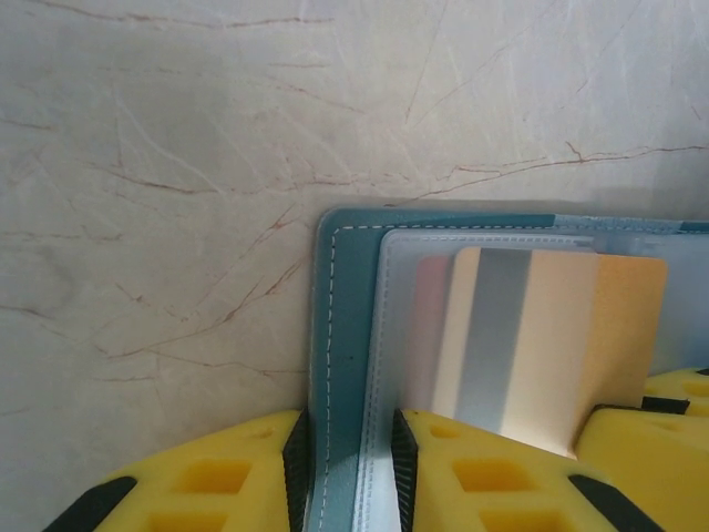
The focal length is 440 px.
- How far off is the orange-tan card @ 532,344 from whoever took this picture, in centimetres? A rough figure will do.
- Somewhere near 10 cm.
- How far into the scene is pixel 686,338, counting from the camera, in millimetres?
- Its depth is about 132 mm.
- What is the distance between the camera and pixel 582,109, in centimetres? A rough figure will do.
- The camera is 10 cm from pixel 582,109.
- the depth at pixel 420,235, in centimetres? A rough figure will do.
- Around 9 cm.
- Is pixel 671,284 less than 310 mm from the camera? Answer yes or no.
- Yes.
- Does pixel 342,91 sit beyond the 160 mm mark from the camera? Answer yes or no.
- No.
